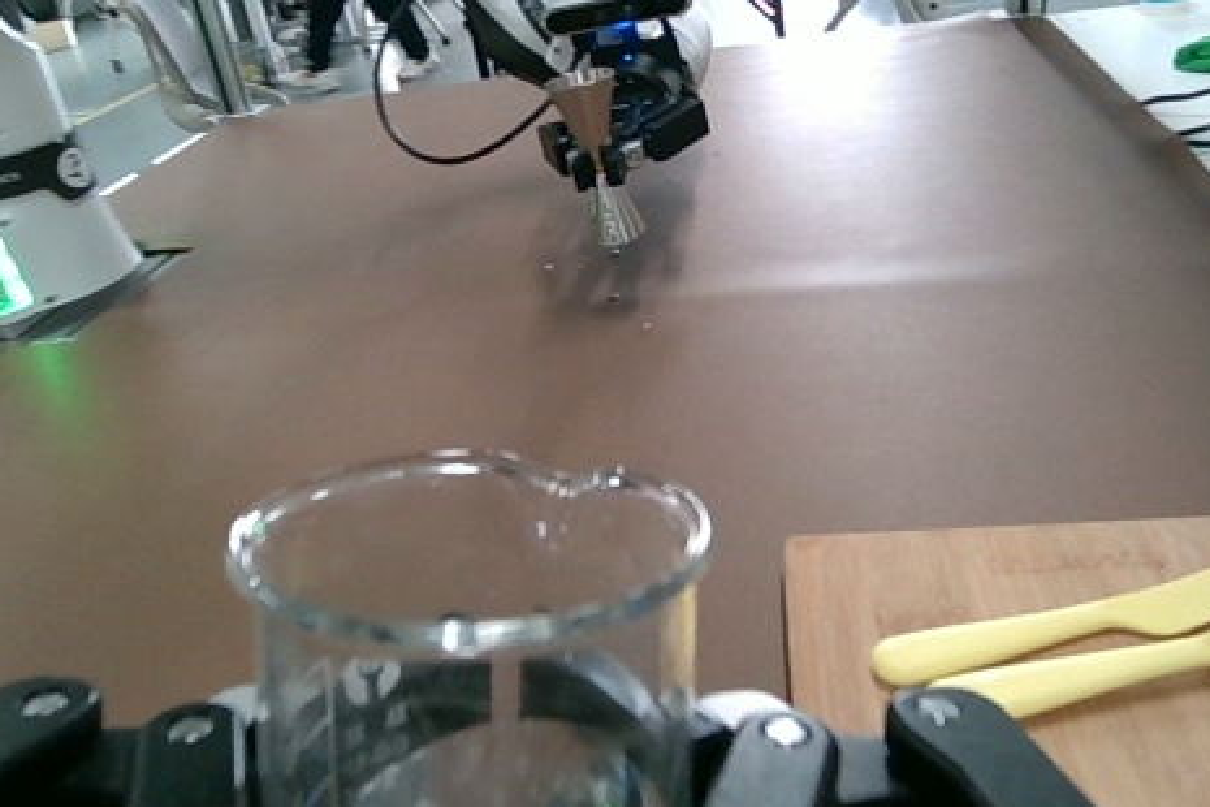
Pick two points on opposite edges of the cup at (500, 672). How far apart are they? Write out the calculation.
Real span ≈ 4.9 cm
Edges: (261, 672), (690, 672)
Span in the image = 690 − 261 = 429 px
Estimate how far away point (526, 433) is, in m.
0.61
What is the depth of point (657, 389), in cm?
63.0
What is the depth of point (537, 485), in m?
0.15
